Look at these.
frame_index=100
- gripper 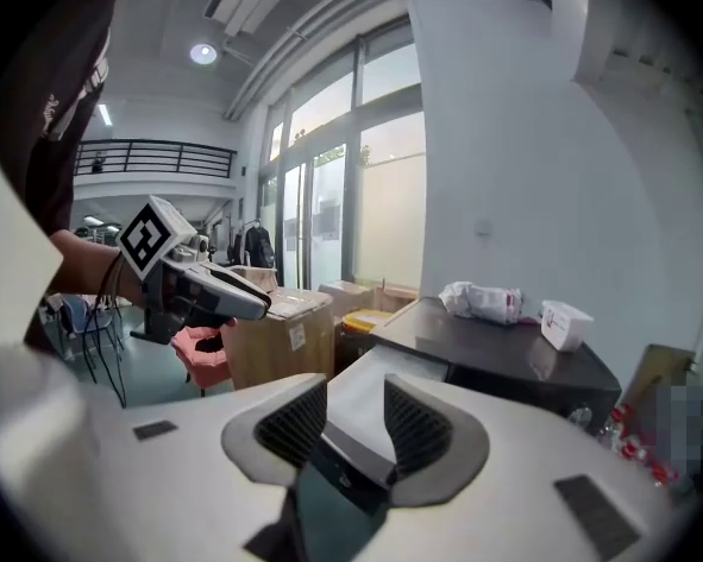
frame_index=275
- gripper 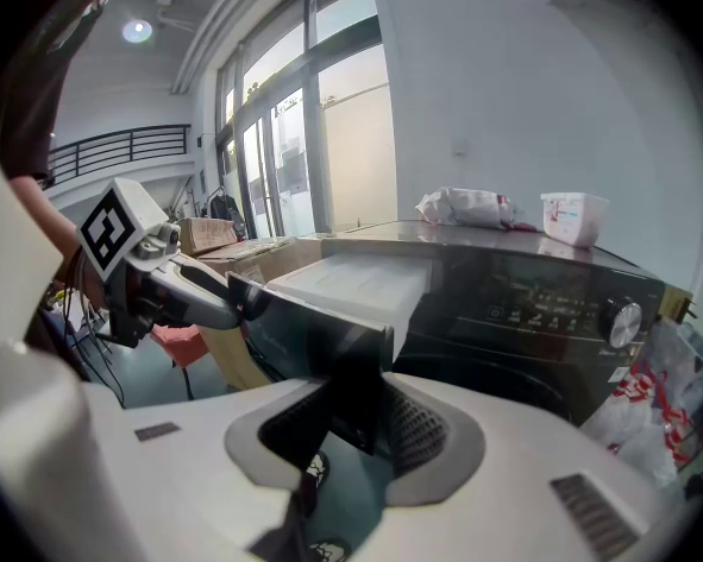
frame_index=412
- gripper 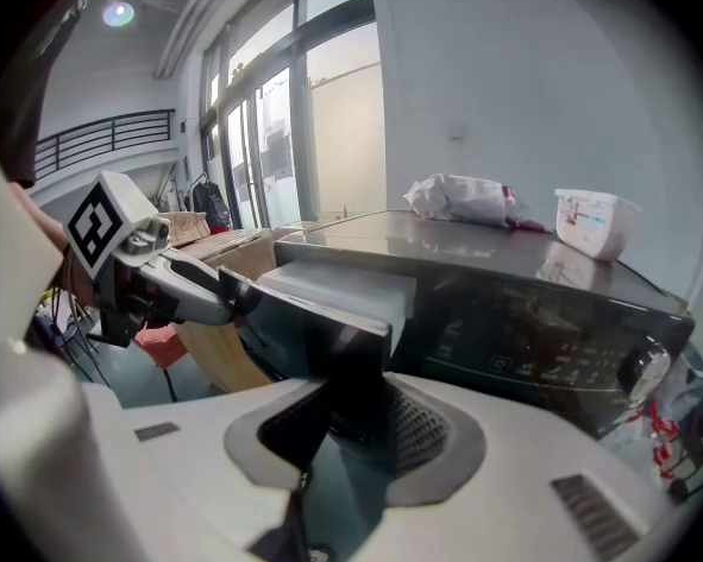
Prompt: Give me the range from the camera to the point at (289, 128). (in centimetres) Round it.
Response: The camera is 142 centimetres from the point at (289, 128).

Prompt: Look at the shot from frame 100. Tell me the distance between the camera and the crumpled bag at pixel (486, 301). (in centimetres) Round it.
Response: 49 centimetres from the camera.

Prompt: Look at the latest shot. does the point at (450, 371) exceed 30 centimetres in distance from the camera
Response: no

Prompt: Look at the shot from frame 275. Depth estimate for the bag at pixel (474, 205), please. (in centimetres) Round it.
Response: I'd estimate 38 centimetres.

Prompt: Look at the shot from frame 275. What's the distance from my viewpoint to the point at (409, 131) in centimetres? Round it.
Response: 85 centimetres, roughly.

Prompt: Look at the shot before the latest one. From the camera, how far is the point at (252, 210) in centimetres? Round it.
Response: Somewhere near 252 centimetres.

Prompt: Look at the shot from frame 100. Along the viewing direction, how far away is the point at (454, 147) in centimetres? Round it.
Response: Looks like 94 centimetres.

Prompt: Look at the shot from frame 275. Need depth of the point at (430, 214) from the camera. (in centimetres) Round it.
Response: Around 45 centimetres.

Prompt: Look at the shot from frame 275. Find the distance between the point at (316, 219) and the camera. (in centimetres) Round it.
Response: Around 184 centimetres.

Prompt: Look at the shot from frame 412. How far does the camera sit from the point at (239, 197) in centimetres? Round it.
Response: It's 222 centimetres away.

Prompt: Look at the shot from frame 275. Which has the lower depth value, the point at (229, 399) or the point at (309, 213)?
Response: the point at (229, 399)

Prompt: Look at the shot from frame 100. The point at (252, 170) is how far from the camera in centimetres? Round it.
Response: The point at (252, 170) sits about 320 centimetres away.

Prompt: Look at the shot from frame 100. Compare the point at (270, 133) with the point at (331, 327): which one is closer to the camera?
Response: That's the point at (331, 327).

